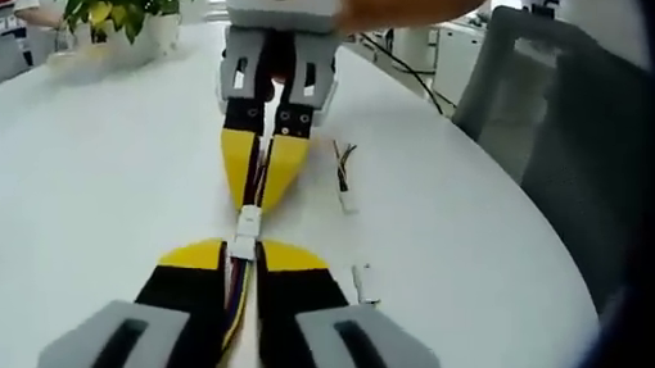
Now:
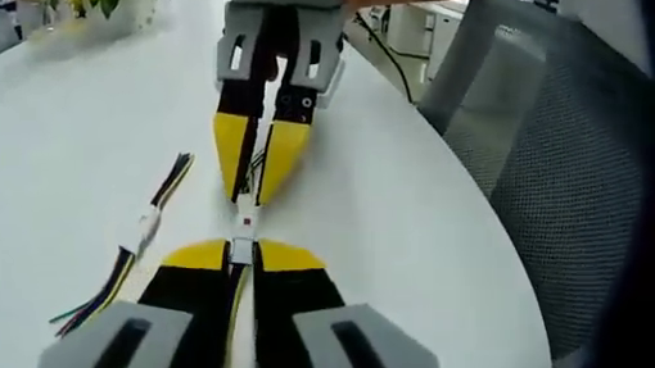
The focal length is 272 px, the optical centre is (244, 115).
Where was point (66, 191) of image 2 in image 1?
[130, 222]
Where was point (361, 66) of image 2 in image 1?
[391, 84]
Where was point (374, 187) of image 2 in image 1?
[436, 191]
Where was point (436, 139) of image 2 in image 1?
[473, 145]
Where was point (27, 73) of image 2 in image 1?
[48, 98]
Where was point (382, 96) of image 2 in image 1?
[418, 111]
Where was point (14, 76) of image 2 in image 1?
[33, 101]
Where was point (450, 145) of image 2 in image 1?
[484, 150]
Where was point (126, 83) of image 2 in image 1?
[166, 108]
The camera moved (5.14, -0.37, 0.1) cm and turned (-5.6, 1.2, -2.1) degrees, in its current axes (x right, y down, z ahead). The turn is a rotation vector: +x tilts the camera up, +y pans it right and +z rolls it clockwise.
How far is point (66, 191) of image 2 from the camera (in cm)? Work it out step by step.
Match in image 1: (130, 222)
Lens distortion: too large to triangulate
Depth ≈ 16.9 cm
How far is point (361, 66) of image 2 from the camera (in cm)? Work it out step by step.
Match in image 1: (391, 84)
Lens distortion: too large to triangulate
Depth ≈ 39.8 cm
